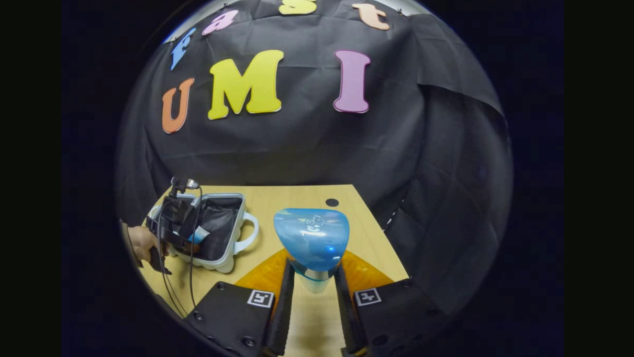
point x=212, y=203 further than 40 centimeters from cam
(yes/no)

Yes.

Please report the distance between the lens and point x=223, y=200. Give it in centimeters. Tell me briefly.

The distance between the lens and point x=223, y=200 is 54.8 centimeters.

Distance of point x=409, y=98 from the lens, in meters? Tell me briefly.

In camera coordinates, point x=409, y=98 has a depth of 0.645 meters.

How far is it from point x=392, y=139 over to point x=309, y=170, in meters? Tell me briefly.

From point x=392, y=139 to point x=309, y=170 it is 0.453 meters.

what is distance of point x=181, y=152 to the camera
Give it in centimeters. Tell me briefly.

Relative to the camera, point x=181, y=152 sits at a depth of 64.7 centimeters.

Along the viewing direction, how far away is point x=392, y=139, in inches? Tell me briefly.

The range from the camera to point x=392, y=139 is 28.9 inches.

